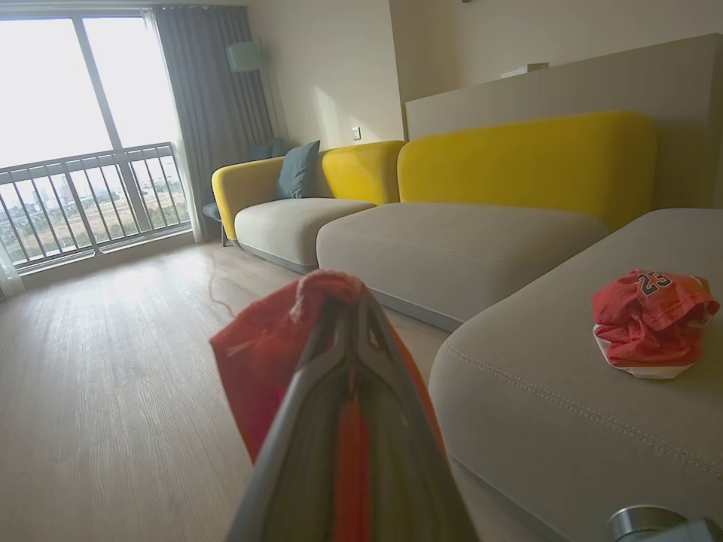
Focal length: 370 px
- depth of the surface at (456, 64)
In m, please. Return JSON.
- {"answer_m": 2.19}
- From the camera's point of view, how much farther is the surface at (114, 309) than the grey seat at (637, 437)? In m, please. Return JSON.
- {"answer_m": 1.68}
- What's the additional depth of the surface at (44, 64) compared with the yellow-backed sofa at (524, 157)? In m, please. Return JSON.
- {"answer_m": 1.25}
- What's the camera's distance to the surface at (23, 394)? In m, please. Return JSON.
- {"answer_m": 1.38}
- I need the actual distance from the surface at (456, 64) to the yellow-backed sofa at (524, 157), not the on-screen one. In m, please. Return JSON.
- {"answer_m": 1.13}
- Farther one, the surface at (430, 72) or the surface at (297, 19)? Return JSON.
- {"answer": "surface at (297, 19)"}
- Could you estimate how far the surface at (340, 51) is from the camera? In m, please. Return JSON.
- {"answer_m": 2.53}
